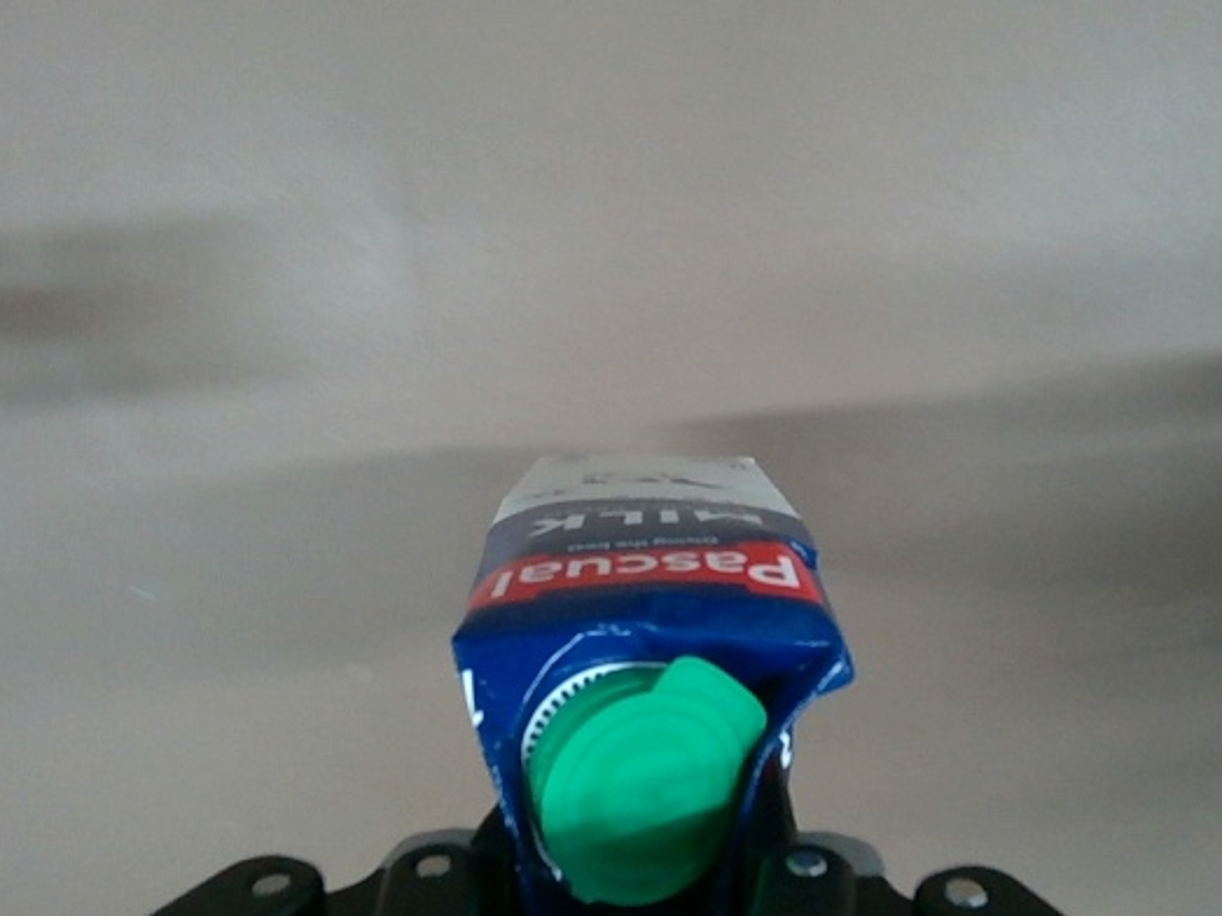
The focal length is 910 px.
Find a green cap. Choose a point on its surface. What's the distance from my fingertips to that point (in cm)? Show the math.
Where the fingertips would meet: at (651, 829), depth ≈ 16.4 cm
Green cap: at (636, 762), depth ≈ 12.1 cm
Ahead = object depth - fingertip depth = 12.1 - 16.4 = -4.3 cm
Right of the fingertips ≈ 0.1 cm
Down from the fingertips ≈ -2.5 cm
Distance = sqrt(ahead^2 + right^2 + down^2) = sqrt((-4.3)^2 + 0.1^2 + (-2.5)^2) = 5.0 cm
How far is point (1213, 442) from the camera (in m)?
0.44
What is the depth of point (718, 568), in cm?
14.8
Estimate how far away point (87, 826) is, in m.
0.45
